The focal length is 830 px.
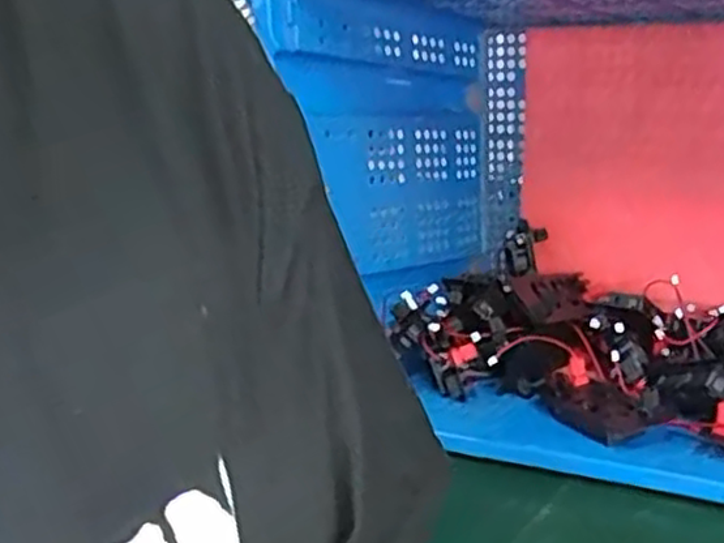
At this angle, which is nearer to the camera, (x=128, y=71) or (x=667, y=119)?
(x=128, y=71)

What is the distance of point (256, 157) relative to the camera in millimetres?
280

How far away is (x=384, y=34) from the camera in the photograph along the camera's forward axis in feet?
2.743

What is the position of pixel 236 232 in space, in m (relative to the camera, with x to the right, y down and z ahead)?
(-0.035, -0.011, 0.271)

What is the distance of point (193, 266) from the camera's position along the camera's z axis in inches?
10.08

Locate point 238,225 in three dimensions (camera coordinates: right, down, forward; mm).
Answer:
(-35, -14, 271)

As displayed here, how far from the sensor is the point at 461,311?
0.849 m

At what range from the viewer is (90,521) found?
21.2 cm

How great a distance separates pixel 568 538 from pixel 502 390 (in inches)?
8.65

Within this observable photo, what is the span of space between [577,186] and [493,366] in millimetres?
244

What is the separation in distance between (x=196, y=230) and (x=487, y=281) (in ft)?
2.109

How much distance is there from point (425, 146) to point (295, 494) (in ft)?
2.094

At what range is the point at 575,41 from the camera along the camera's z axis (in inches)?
33.95

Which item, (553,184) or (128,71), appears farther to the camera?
(553,184)

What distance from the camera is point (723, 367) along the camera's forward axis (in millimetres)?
593

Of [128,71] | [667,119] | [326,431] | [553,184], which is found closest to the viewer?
[128,71]

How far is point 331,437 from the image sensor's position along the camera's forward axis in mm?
322

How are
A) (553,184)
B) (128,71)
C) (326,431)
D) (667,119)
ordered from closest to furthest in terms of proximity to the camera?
(128,71), (326,431), (667,119), (553,184)

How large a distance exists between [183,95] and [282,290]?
2.79 inches

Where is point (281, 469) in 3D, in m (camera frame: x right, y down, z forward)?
(-0.026, 0.069, 0.301)

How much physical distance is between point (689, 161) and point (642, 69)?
0.348ft

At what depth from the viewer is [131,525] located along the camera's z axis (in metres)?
0.220
